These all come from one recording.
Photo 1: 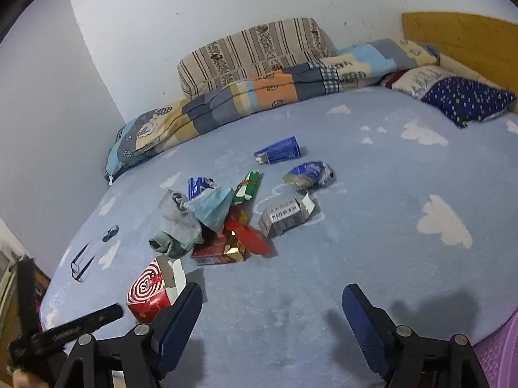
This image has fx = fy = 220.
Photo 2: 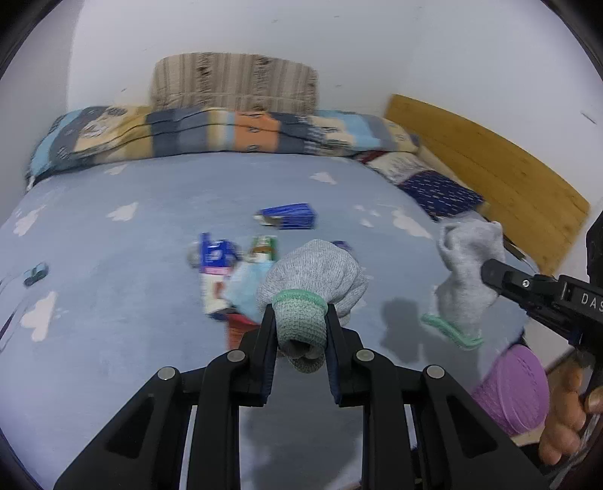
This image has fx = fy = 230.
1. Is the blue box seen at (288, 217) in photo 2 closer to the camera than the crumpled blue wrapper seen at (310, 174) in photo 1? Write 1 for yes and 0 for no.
0
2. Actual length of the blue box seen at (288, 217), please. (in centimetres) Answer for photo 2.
Approximately 11.9 cm.
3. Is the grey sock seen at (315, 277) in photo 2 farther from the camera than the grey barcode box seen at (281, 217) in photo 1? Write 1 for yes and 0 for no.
0
